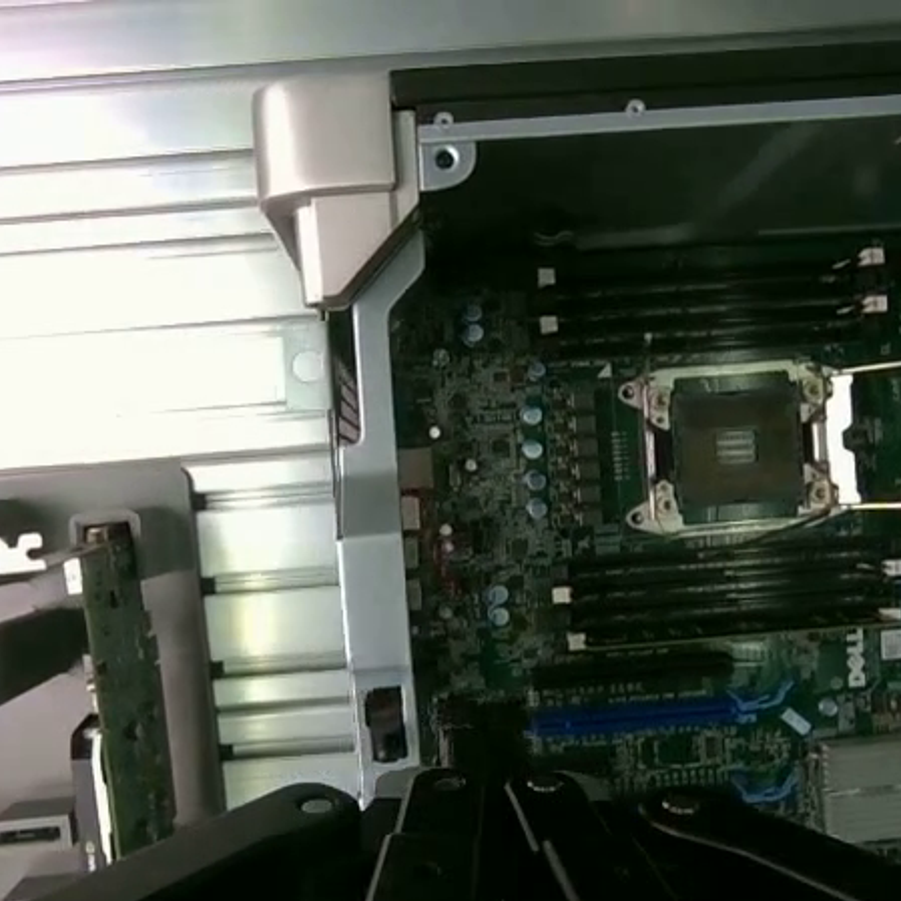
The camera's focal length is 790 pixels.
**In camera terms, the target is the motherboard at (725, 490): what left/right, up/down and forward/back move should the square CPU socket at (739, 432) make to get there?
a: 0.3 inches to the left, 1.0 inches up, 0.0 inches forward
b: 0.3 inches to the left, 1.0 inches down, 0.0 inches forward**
b

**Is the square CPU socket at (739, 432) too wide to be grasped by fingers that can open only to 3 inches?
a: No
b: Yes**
a

